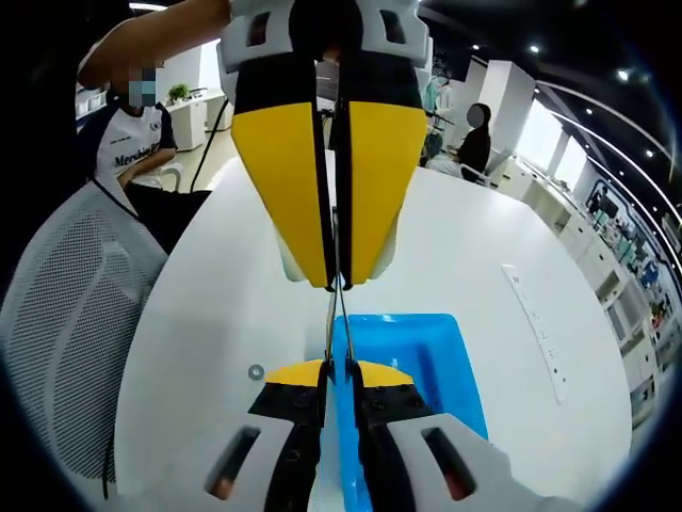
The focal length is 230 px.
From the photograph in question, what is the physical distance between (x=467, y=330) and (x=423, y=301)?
7.4 centimetres

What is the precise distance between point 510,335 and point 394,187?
0.339 metres

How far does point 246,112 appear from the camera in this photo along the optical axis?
4.3cm

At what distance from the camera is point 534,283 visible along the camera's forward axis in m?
0.356

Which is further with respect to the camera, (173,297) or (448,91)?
(448,91)

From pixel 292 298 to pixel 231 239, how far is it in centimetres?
13.5

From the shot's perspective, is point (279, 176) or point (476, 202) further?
point (476, 202)

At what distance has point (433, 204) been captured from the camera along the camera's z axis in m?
0.487

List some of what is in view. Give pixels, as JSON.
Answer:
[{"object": "thin tweezers", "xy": [330, 317]}]

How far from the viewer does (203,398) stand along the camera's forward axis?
14.8cm

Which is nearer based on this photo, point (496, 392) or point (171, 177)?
point (496, 392)

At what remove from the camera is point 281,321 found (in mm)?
225

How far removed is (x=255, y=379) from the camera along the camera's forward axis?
17.6 cm

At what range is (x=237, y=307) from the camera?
225 mm

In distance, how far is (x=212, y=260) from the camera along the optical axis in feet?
0.865

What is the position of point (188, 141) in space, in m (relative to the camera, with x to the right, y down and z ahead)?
(-2.152, -1.663, 2.263)

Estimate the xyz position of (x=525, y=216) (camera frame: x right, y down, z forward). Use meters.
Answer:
(0.704, -0.173, 0.645)

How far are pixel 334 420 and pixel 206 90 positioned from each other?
4867mm
